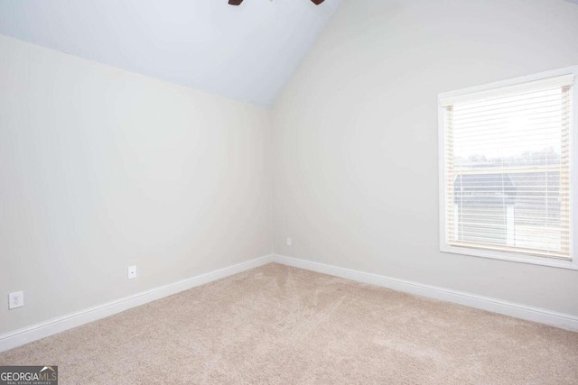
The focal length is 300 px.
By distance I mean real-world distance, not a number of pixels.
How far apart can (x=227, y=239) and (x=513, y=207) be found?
3026 mm

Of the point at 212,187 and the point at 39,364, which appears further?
the point at 212,187

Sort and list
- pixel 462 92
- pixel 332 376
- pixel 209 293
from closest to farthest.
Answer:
pixel 332 376
pixel 462 92
pixel 209 293

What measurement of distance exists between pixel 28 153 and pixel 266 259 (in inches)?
116

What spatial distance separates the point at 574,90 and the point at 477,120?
651 mm

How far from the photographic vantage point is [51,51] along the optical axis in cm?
238

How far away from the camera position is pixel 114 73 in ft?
9.00

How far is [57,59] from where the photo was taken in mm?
2408

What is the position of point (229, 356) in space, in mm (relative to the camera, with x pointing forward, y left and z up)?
(2064, 405, -1126)

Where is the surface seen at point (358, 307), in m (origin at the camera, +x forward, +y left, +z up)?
(2.82, -0.65, -1.08)

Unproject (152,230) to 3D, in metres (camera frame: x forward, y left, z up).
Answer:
(3.07, 1.39, -0.39)

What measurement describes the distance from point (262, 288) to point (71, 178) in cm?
210

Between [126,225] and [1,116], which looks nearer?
[1,116]

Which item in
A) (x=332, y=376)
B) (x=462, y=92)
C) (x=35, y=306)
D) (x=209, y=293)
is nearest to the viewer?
(x=332, y=376)

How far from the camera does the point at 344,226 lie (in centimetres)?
367

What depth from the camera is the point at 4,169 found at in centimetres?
216

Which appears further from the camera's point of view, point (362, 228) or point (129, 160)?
point (362, 228)

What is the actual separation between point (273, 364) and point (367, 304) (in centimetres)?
126

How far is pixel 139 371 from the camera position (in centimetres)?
192

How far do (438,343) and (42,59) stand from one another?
3.68m

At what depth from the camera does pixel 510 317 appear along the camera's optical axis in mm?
2555

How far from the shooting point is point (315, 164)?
3912 mm

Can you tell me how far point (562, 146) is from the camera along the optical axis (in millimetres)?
2354
